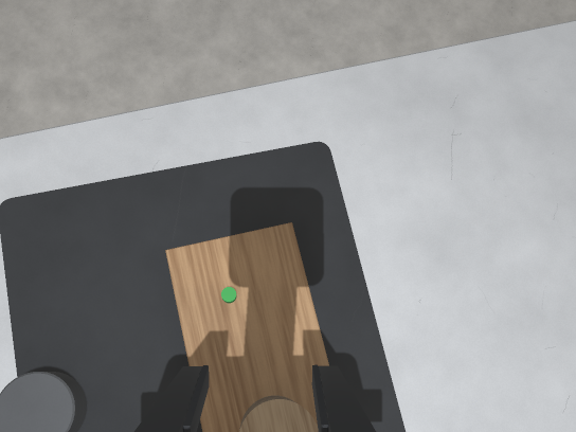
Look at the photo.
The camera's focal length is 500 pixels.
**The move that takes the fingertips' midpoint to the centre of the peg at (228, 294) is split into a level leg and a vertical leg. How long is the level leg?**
48 millimeters

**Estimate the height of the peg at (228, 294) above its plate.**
6 millimeters

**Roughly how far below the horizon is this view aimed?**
72 deg

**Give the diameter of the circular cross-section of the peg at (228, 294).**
9 millimeters

